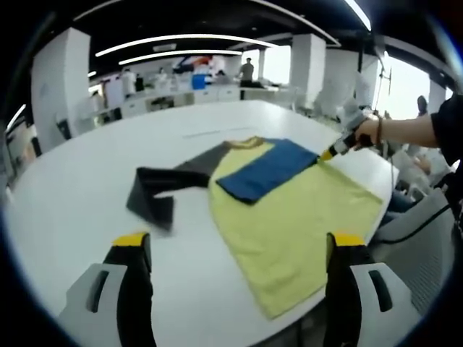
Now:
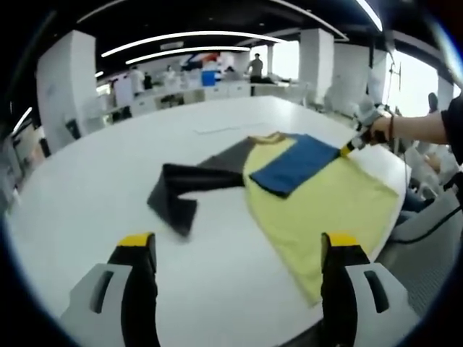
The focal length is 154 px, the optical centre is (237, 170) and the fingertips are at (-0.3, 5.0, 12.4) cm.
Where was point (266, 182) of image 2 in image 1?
[233, 188]
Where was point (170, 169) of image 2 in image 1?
[145, 172]
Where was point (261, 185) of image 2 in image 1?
[227, 191]
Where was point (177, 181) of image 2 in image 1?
[155, 182]
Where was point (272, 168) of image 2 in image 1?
[242, 173]
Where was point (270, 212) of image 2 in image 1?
[233, 220]
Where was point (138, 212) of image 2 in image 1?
[117, 214]
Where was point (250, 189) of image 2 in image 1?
[215, 195]
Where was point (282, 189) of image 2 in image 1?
[248, 195]
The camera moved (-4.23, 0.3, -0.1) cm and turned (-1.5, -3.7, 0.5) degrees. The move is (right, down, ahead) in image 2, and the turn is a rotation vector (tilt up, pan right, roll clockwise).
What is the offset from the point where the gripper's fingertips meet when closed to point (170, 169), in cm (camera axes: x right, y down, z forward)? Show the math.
In image 1: (145, 172)
Lens distortion: too large to triangulate
Depth by eye ≈ 29.3 cm
Right of the camera ≈ -13.6 cm
Down from the camera ≈ -0.3 cm
From the fingertips = (right, down, depth) − fingertips = (-13.6, -0.3, 29.3) − (-0.3, 5.0, 12.4) = (-13.3, -5.3, 16.9) cm
If I closed now, would that point be between the fingertips? no
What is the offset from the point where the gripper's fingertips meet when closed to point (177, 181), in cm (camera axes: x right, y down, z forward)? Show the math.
In image 1: (155, 182)
Lens distortion: too large to triangulate
Depth by eye ≈ 29.0 cm
Right of the camera ≈ -11.8 cm
Down from the camera ≈ 2.0 cm
From the fingertips = (right, down, depth) − fingertips = (-11.8, 2.0, 29.0) − (-0.3, 5.0, 12.4) = (-11.5, -3.0, 16.6) cm
If I closed now, would that point be between the fingertips? no
